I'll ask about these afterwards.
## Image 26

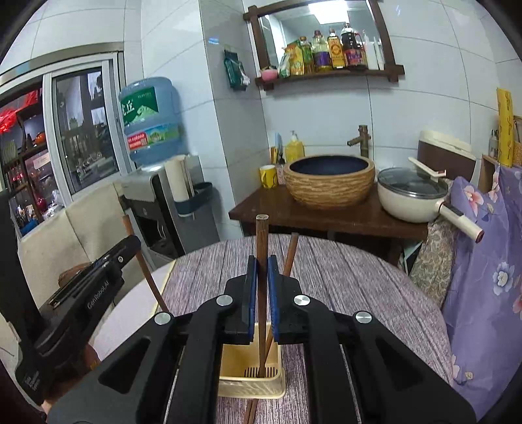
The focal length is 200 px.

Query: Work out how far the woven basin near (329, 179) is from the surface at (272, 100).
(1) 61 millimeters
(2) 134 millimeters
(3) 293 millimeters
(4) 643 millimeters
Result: 4
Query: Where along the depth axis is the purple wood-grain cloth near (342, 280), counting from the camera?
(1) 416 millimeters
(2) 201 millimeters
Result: 1
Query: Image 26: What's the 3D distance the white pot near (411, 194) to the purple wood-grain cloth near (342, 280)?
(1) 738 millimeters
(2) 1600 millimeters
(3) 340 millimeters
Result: 3
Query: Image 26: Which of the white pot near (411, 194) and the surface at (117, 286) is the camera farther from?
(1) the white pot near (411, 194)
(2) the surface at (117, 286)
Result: 1
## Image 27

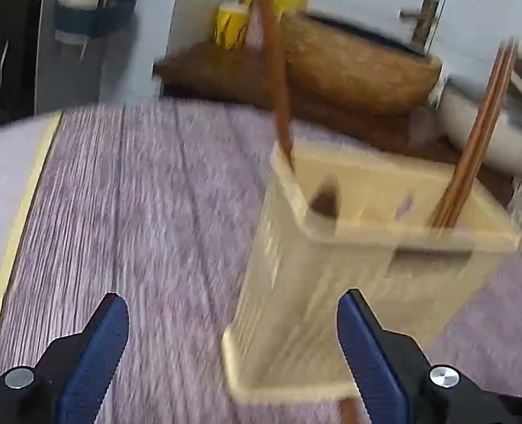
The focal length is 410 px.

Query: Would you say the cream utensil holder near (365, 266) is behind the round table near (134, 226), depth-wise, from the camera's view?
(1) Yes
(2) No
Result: 2
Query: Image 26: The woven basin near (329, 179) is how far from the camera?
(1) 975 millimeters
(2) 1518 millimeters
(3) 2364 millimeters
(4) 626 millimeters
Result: 4
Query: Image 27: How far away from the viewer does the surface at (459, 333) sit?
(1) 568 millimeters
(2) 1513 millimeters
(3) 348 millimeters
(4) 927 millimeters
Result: 3
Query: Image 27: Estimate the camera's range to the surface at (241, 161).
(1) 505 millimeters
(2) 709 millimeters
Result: 1
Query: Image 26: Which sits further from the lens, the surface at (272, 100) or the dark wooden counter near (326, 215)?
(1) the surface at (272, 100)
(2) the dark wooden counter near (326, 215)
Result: 1
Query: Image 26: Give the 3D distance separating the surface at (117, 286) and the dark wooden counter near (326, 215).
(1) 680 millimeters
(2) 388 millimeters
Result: 1
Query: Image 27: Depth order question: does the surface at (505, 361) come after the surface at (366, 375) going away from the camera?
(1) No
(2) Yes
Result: 2
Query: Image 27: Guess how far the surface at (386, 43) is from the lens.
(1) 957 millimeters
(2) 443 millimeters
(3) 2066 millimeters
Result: 1
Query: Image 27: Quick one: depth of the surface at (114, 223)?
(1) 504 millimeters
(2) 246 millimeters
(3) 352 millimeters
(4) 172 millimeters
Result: 3
